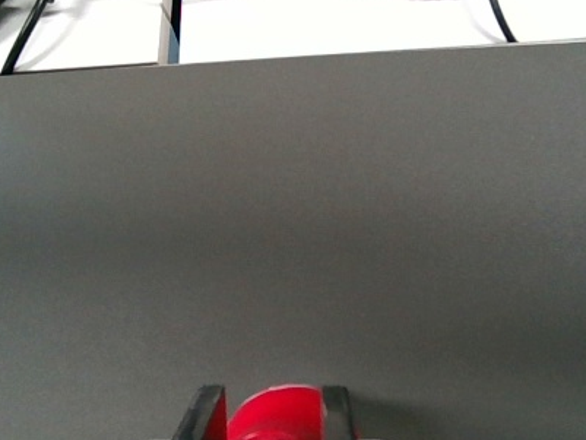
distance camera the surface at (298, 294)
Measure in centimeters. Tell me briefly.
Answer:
Its depth is about 31.5cm.
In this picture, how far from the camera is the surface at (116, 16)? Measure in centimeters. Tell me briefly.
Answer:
Roughly 39.1cm.
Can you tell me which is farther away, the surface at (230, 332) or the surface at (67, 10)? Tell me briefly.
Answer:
The surface at (67, 10) is further away.
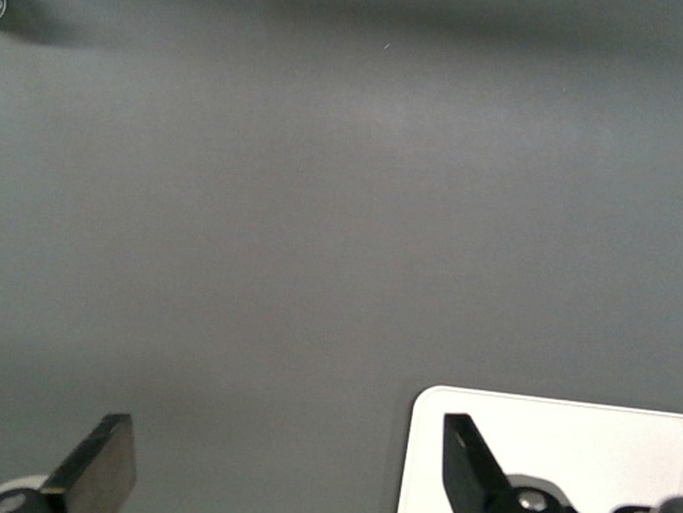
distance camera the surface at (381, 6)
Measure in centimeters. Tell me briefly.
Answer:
Its depth is about 60.1cm.
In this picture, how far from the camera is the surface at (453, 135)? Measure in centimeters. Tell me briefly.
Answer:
Roughly 62.2cm.
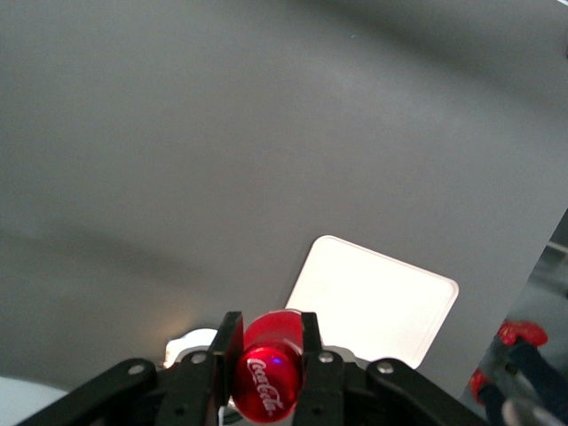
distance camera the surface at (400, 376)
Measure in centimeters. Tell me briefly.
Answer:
Its depth is about 9.6cm.
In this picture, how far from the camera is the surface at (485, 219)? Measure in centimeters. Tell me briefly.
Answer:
Roughly 77.3cm.
